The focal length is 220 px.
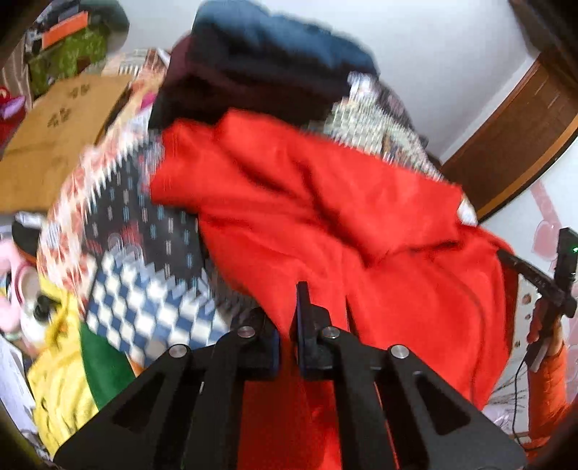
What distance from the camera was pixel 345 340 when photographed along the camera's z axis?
0.075 metres

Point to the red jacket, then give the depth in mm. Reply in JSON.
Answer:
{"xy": [325, 217], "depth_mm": 219}

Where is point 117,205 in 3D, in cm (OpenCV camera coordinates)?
(-16.5, -2.8, 16.4)

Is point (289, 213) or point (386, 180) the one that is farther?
point (386, 180)

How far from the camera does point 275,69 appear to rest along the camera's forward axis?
20.7 cm

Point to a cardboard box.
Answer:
[61, 127]

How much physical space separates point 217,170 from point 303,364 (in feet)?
0.595

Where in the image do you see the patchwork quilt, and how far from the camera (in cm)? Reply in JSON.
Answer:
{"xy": [145, 224], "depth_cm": 17.2}

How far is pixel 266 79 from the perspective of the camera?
0.220m

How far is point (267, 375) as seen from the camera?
0.215 ft

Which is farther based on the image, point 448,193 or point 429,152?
point 429,152

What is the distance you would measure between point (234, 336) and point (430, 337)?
183 mm

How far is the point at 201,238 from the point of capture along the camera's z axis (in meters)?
0.204

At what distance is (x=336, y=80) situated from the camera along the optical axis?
245mm

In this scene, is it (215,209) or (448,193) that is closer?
(215,209)

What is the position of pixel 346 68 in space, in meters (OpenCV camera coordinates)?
(0.072, -0.210, 0.215)

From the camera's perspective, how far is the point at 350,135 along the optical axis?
373mm

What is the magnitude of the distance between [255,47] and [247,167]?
140 millimetres

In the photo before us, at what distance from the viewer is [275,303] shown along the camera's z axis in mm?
100

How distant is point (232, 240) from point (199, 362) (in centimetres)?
11.1
